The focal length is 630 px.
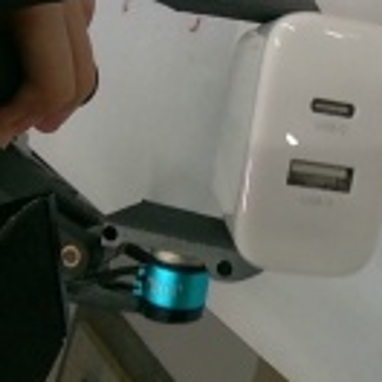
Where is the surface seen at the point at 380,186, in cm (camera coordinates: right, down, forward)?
(3.5, -0.1, 11.2)

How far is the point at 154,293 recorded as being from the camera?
0.474ft

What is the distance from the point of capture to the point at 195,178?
376 mm

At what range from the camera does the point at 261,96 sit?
109mm

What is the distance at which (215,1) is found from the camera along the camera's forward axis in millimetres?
134

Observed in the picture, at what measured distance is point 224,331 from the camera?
1439 millimetres

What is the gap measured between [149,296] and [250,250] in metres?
0.038

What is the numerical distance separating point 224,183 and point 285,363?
0.193m

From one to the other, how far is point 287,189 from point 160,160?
30.0 centimetres

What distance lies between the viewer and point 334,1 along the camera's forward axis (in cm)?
25.6

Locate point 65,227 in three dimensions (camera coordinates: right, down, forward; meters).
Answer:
(-0.029, 0.008, 0.152)

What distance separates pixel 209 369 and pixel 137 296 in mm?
1381

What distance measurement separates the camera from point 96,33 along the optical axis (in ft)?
1.639

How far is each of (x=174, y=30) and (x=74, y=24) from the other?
0.213 metres

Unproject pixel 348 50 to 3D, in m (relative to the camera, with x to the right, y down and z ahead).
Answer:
(0.028, -0.025, 0.107)

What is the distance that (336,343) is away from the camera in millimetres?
275

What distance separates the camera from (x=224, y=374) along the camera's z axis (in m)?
1.426

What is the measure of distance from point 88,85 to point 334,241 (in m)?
0.128
